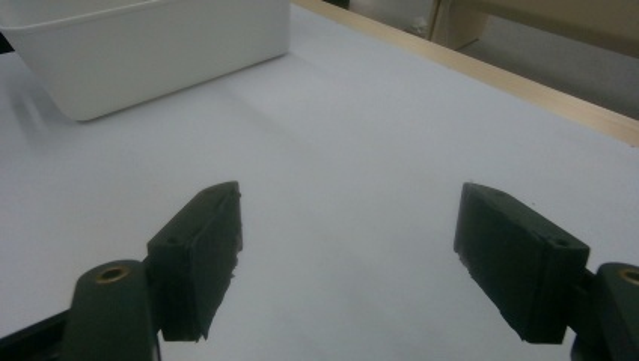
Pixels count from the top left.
Along the camera's viewing axis, the spot at pixel column 250, row 250 is twenty-two centimetres out.
The spot at pixel column 56, row 134 lies at a distance from the spot at pixel column 265, row 160 of about twenty-one centimetres.
The real-world distance between the spot at pixel column 250, row 250 and the spot at pixel column 353, row 158 is approximately twelve centimetres.
The nearer to the camera, of the spot at pixel column 223, row 66 and the spot at pixel column 265, row 160, is the spot at pixel column 265, row 160.
Of the spot at pixel column 294, row 80 and the spot at pixel column 70, row 212, the one farther from the camera is the spot at pixel column 294, row 80.
Between the spot at pixel column 70, row 212 and the spot at pixel column 223, row 66, the distance is twenty-two centimetres.
The distance from the camera to the spot at pixel column 56, row 134 is thirty-one centimetres.
